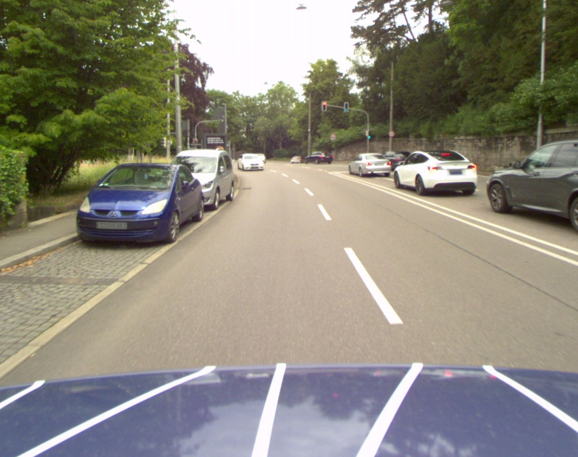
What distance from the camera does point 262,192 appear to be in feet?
60.5

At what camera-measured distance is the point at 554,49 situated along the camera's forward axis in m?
19.9

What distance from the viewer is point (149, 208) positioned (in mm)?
6974

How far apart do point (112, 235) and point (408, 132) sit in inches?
1436

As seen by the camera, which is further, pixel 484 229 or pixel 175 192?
pixel 484 229

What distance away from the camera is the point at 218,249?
759 cm

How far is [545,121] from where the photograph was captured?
18329 mm

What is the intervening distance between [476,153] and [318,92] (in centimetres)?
3360

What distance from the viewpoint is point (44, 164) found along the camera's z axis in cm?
1336

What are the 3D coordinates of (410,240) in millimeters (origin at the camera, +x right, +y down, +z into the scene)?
(2368, 177, 8049)

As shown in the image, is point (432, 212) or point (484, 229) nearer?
point (484, 229)

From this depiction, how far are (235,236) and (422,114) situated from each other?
104ft

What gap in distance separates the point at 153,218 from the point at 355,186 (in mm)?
14330

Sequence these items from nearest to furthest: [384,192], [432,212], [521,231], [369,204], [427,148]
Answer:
[521,231] < [432,212] < [369,204] < [384,192] < [427,148]

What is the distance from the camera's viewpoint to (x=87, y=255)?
7.00 m

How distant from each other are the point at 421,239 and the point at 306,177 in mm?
18866

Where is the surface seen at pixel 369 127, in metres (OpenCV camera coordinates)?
(8.73, -11.00, 42.74)

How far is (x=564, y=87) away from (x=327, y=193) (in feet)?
34.3

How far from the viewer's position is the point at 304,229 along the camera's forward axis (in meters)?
9.40

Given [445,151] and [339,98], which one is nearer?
[445,151]

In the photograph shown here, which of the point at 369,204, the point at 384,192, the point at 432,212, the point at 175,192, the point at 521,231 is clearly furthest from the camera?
the point at 384,192

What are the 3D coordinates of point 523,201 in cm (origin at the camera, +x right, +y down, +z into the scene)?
(515, -64, 894)

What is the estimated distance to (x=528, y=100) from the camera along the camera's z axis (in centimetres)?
1808
